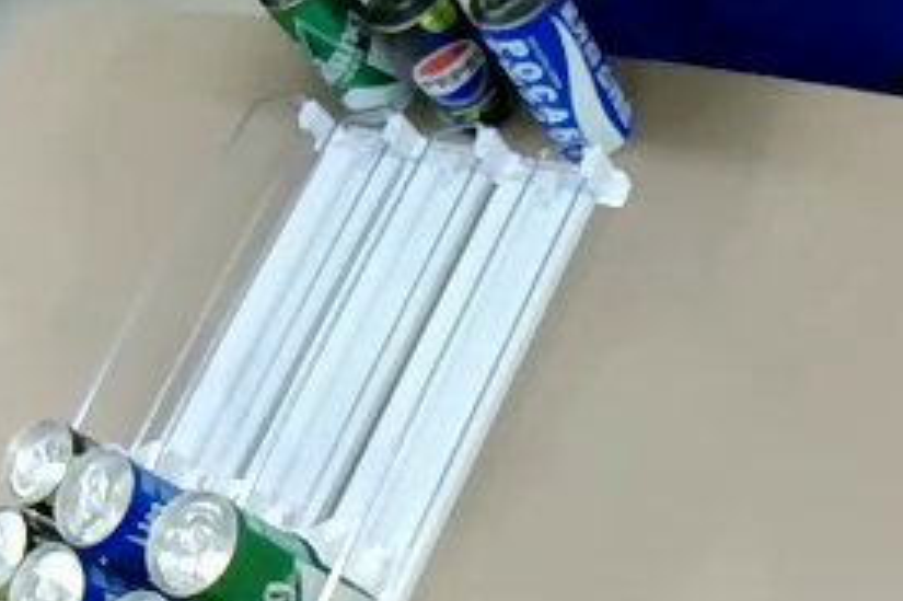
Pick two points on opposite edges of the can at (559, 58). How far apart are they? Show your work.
Real span ~ 4.8 cm
Endpoints: (517, 83), (591, 41)
Span in the image = sqrt((591 - 517)**2 + (83 - 41)**2) = 85 px
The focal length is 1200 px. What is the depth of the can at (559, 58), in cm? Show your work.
Distance = focal length * real span / span in the image = 1200 * 4.8 / 85 = 67.8 cm
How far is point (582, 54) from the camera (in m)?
0.656
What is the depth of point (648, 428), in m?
0.627
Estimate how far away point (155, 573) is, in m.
0.529
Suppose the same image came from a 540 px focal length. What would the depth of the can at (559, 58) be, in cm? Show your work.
Distance = focal length * real span / span in the image = 540 * 4.8 / 85 = 30.5 cm
